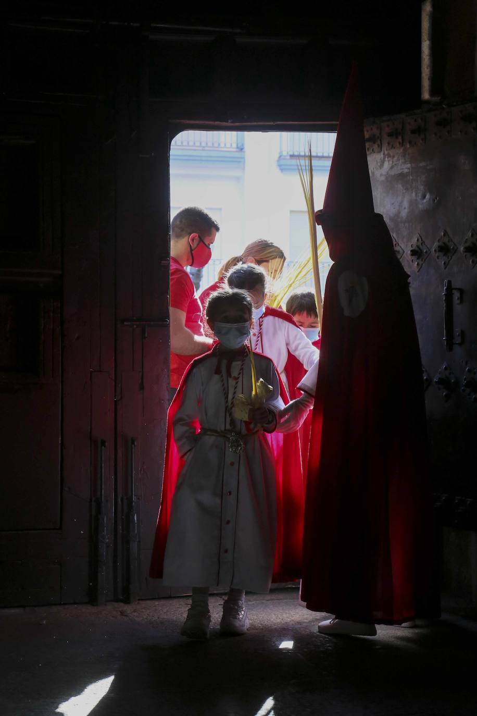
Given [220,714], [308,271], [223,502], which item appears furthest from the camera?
[308,271]

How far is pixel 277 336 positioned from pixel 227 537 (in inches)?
49.8

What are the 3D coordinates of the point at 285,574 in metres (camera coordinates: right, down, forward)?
(0.21, 0.98, 4.11)

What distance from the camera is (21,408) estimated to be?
4.55 metres

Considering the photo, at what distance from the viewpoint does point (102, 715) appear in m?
3.01

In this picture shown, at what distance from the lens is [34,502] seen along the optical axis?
14.9 ft

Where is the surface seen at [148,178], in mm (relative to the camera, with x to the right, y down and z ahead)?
(-463, -925, 4684)

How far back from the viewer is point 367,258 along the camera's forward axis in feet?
13.1

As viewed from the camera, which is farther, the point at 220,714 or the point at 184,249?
the point at 184,249

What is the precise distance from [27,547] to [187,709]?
174 centimetres

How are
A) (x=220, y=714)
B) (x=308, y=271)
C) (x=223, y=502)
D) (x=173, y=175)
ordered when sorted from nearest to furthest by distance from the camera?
(x=220, y=714)
(x=223, y=502)
(x=308, y=271)
(x=173, y=175)

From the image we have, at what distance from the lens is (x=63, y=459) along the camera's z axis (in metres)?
4.59

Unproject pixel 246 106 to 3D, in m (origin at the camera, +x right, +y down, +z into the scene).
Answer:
(0.04, -1.33, 4.79)

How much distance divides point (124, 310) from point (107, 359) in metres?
0.27

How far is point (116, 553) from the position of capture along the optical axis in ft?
15.2

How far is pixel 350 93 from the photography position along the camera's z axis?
4160 millimetres

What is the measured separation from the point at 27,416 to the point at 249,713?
2.08m

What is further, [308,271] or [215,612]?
[308,271]

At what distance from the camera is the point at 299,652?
373 cm

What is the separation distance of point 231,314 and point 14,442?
4.41ft

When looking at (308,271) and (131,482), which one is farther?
(308,271)

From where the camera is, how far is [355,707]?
309 cm

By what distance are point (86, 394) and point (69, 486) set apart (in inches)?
18.6
